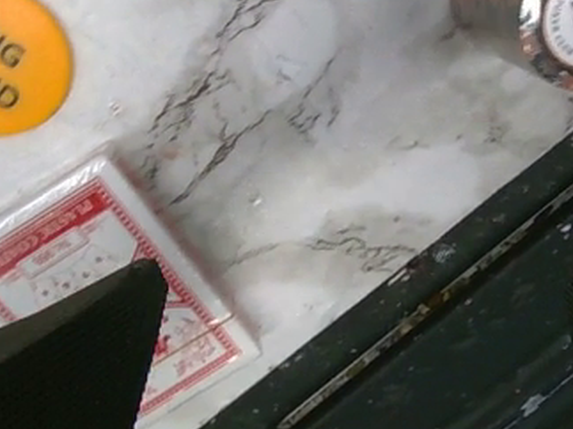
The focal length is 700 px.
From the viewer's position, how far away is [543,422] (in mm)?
296

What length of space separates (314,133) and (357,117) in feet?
0.05

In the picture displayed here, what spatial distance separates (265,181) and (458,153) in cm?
7.3

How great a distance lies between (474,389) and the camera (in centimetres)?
29.2

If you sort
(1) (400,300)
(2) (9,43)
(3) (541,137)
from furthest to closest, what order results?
(1) (400,300), (3) (541,137), (2) (9,43)

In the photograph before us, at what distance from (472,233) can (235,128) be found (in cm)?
10.1

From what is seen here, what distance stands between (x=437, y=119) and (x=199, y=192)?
3.53 inches

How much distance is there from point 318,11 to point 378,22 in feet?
0.07

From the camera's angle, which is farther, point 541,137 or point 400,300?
point 400,300

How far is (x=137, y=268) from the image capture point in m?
0.14

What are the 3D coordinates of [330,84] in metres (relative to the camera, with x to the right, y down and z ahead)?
(0.016, -0.046, 0.244)

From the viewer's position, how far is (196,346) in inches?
10.00

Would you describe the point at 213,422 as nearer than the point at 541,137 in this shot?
No

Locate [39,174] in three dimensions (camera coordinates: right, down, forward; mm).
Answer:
(-82, -14, 249)

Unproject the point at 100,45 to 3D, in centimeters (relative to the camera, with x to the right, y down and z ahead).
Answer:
(-6.0, -5.5, 23.6)

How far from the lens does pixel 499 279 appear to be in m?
0.28

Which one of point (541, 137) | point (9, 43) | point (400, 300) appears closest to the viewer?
point (9, 43)

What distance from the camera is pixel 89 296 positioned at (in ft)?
0.42

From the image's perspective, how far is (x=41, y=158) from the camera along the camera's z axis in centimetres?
24.7

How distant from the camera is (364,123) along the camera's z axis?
24.9 cm

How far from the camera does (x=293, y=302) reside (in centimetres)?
27.2

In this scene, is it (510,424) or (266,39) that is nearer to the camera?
(266,39)

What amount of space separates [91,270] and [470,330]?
149 mm
